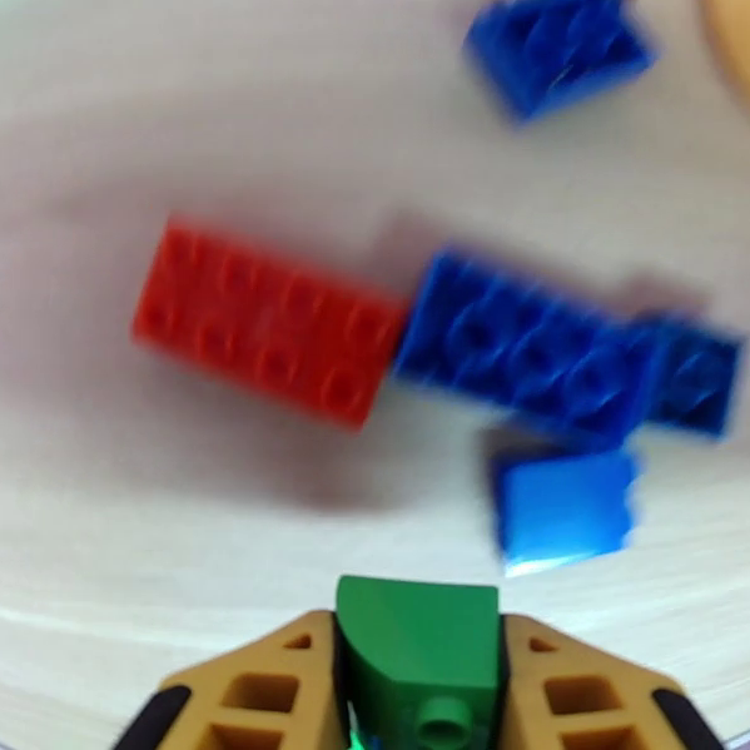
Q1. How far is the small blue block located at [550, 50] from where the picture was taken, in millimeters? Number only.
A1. 118

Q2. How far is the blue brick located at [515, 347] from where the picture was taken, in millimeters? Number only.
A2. 123

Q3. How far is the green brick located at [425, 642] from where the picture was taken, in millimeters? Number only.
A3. 73

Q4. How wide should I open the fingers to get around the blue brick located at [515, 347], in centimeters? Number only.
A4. 3

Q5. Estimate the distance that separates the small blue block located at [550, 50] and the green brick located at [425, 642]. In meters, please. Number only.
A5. 0.14

